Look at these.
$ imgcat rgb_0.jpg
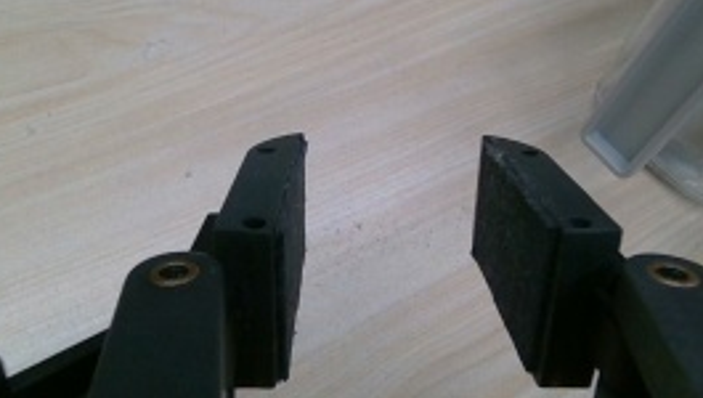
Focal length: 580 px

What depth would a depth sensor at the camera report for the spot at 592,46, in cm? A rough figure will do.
I'd estimate 26 centimetres.
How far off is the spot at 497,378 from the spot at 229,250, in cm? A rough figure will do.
Close to 11 centimetres.
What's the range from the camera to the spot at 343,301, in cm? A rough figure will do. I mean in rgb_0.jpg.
That's 17 centimetres.
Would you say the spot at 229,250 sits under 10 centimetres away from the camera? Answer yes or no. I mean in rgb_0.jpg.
Yes.
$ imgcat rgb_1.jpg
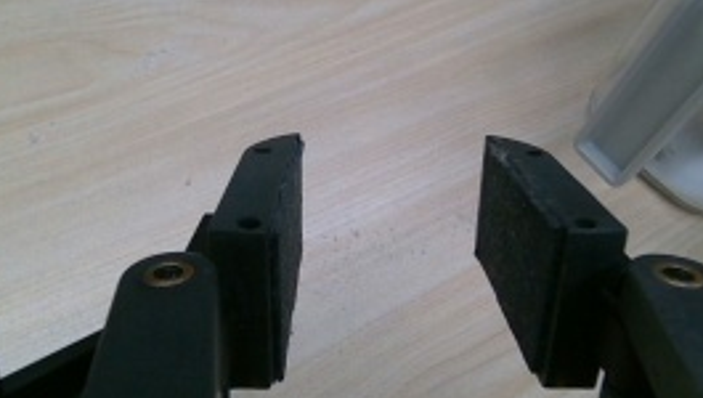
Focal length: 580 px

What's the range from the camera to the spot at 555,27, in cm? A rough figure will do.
It's about 27 centimetres away.
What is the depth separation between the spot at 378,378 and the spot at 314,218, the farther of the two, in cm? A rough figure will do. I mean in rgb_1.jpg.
by 3 centimetres
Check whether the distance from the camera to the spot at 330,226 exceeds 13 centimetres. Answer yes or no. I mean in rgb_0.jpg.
Yes.
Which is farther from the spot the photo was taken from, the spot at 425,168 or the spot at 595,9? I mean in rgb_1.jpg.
I think the spot at 595,9.
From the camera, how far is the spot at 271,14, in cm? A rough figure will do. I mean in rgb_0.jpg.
Estimated at 24 centimetres.
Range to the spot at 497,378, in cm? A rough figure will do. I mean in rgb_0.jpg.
16 centimetres from the camera.
